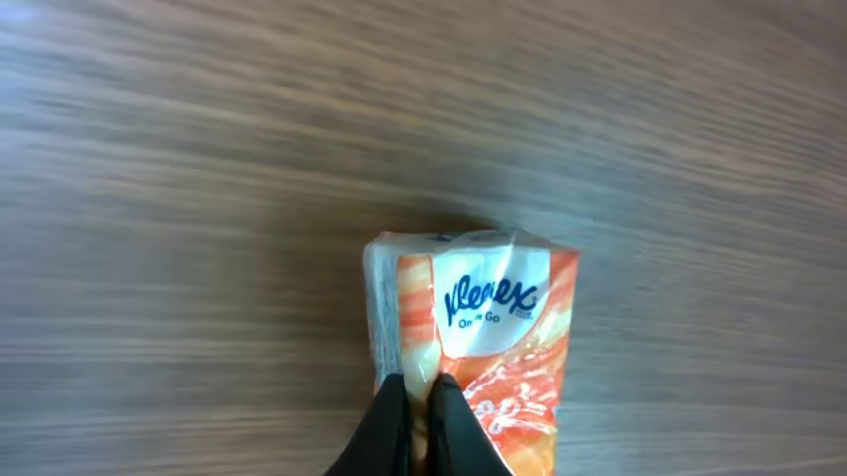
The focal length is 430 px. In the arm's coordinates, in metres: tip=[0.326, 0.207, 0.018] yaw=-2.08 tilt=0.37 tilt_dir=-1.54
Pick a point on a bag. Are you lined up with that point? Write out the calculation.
Bag: pixel (471, 290)
Where the gripper would land: (386, 335)
Error right in the image ≈ 0.011 m
Error up in the image ≈ 0.025 m
Image right, in the arm's axes = (cos(yaw), sin(yaw)) = (cos(-2.08), sin(-2.08)) = (-0.487, -0.873)
Image up, in the arm's axes = (-sin(yaw), cos(yaw)) = (0.873, -0.487)
Move = error right × image right + error up × image up = 0.011 × (-0.487, -0.873) + 0.025 × (0.873, -0.487) = (0.016, -0.022) m
Goal = tip + move = (0.326, 0.207) + (0.016, -0.022) = (0.342, 0.185) m
Length of the move = √(0.016² + (-0.022)²) = 0.027 m
Lined up (within 0.02 m)? 0.027 ≥ 0.02, so no
